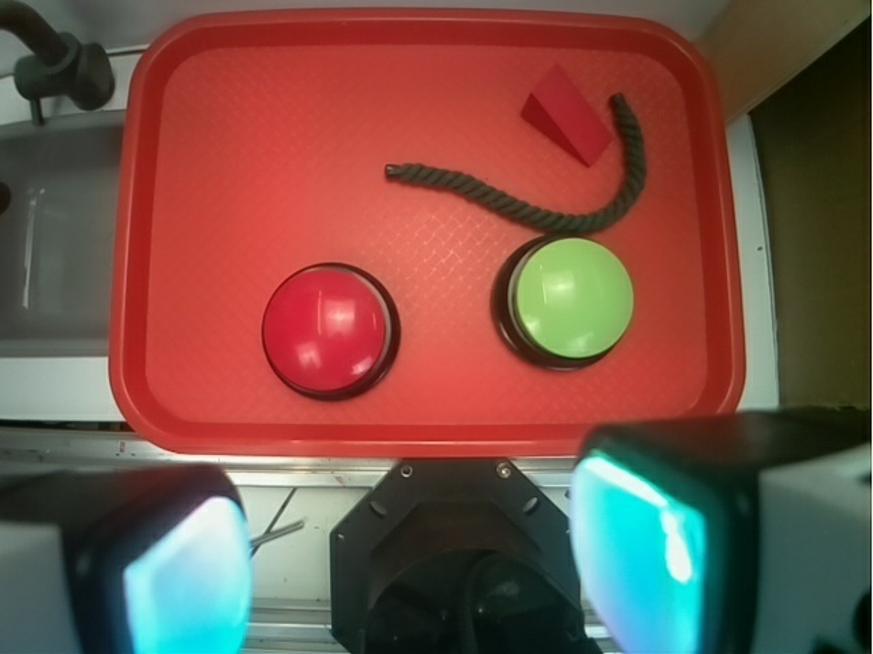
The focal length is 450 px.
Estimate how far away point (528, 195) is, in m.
0.307
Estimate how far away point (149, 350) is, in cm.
29.8
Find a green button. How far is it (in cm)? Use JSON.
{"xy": [574, 292], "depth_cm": 26.8}
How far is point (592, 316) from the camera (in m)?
0.268
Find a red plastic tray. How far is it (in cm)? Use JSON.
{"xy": [268, 119], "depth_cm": 30.9}
